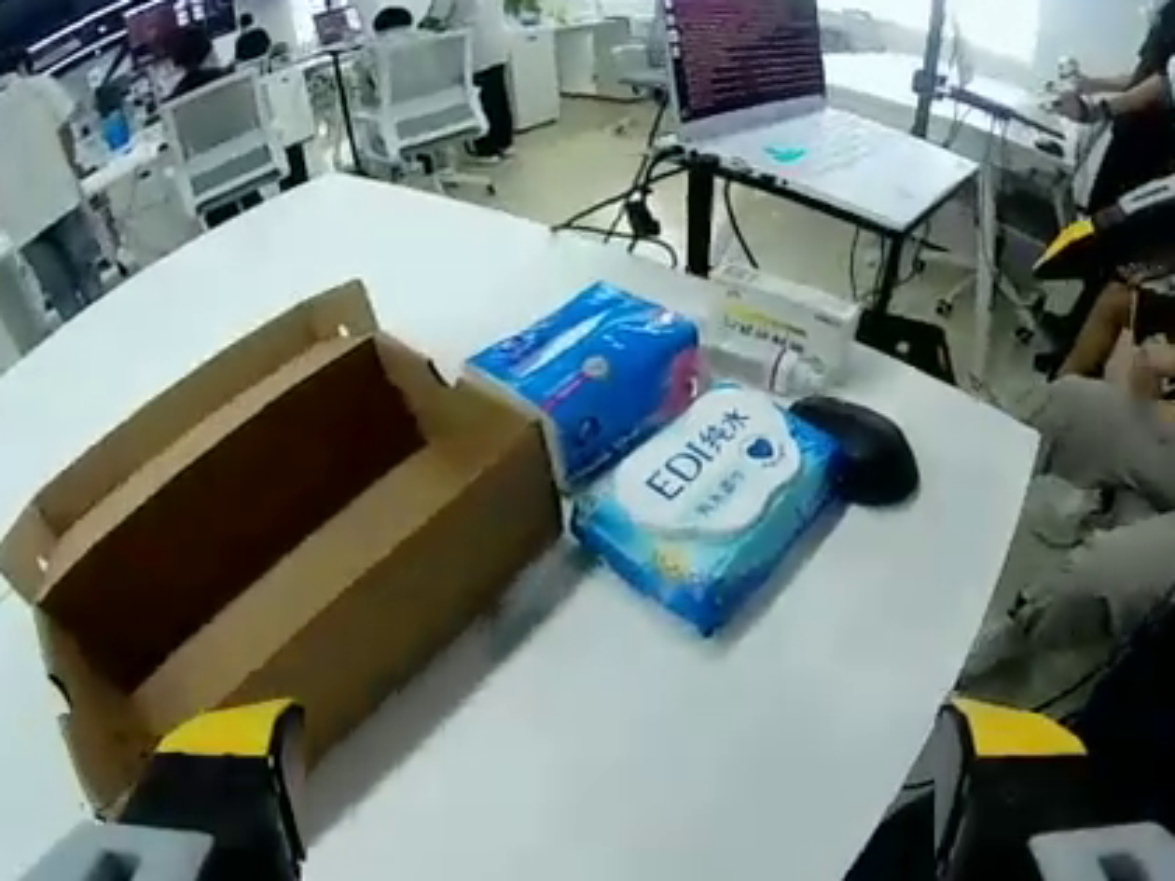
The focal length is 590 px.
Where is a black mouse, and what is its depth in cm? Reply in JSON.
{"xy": [877, 465], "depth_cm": 34.3}
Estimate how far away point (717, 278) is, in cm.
44.1
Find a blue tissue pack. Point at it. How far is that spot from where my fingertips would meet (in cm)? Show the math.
Where the fingertips would meet: pixel (599, 682), depth ≈ 12.4 cm
Blue tissue pack: pixel (698, 516), depth ≈ 28.4 cm
Ahead = object depth - fingertip depth = 28.4 - 12.4 = 16.0 cm
Right of the fingertips ≈ 4.5 cm
Down from the fingertips ≈ -2.1 cm
Distance = sqrt(ahead^2 + right^2 + down^2) = sqrt(16.0^2 + 4.5^2 + (-2.1)^2) = 16.8 cm
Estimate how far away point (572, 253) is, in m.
0.61
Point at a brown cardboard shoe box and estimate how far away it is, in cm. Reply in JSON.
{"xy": [311, 513], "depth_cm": 35.9}
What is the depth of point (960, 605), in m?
0.30
